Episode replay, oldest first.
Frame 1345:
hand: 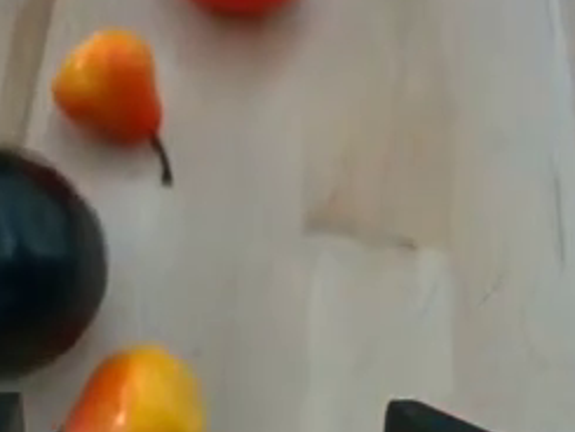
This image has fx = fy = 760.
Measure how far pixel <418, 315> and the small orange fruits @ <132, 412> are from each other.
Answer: I'd say 9.3 cm.
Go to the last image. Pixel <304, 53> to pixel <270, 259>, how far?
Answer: Approximately 7.9 cm.
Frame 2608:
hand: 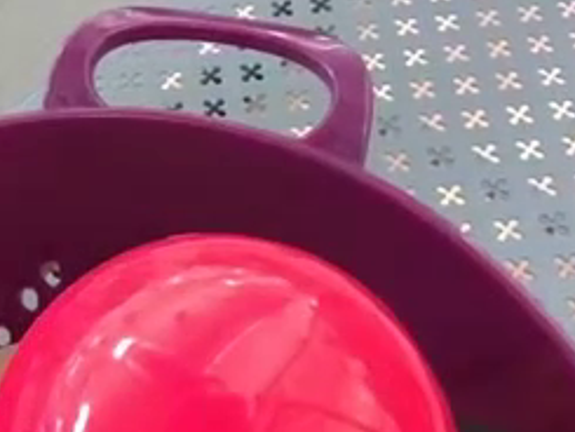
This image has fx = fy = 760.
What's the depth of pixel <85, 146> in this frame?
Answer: The camera is 12.0 cm from pixel <85, 146>.
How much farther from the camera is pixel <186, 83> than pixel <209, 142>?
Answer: 9.4 cm.
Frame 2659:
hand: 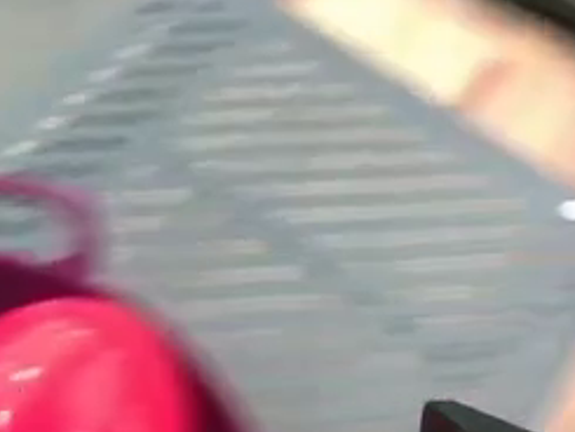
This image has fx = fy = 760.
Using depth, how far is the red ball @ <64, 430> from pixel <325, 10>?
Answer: Estimated: 44.0 cm.
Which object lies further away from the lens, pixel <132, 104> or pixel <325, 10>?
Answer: Pixel <325, 10> is more distant.
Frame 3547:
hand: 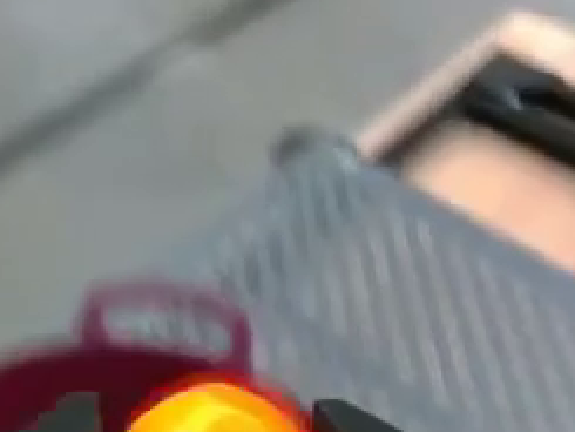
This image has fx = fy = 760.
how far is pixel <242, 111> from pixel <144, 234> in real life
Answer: approx 50.4 cm
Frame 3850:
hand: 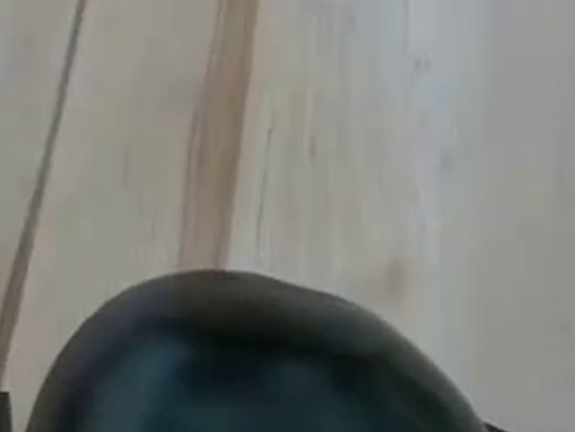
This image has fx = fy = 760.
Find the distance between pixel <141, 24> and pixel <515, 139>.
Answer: roughly 9.0 cm
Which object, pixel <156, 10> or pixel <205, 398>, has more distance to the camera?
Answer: My answer is pixel <156, 10>.
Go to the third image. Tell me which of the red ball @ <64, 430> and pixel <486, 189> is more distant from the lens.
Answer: Pixel <486, 189> is the farther one.
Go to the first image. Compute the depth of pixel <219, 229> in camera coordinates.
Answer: That's 22.7 cm.
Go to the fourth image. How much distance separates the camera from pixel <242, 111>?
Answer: 204.5 cm or so.
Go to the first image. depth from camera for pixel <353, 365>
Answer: It's 21.4 cm away.
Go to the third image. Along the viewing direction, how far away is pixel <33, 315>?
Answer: The camera is 14.7 cm from pixel <33, 315>.
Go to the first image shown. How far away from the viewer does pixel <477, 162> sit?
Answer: It's roughly 25.6 cm from the lens.
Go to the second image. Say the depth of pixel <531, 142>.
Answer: Roughly 20.8 cm.
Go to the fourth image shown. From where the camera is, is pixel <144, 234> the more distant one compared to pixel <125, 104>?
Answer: no
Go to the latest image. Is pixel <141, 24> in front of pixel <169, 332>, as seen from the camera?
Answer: no
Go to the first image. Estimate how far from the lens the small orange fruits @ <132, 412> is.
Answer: 16.8 cm or so.
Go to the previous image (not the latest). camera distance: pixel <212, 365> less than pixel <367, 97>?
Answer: yes
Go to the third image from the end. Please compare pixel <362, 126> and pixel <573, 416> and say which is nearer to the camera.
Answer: It looks like pixel <362, 126> is nearer.
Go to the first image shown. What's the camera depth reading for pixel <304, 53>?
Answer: Roughly 26.7 cm from the viewpoint.
